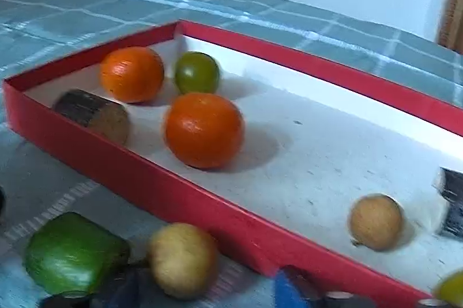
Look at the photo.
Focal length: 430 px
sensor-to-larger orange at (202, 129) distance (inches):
9
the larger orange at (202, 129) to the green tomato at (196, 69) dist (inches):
3
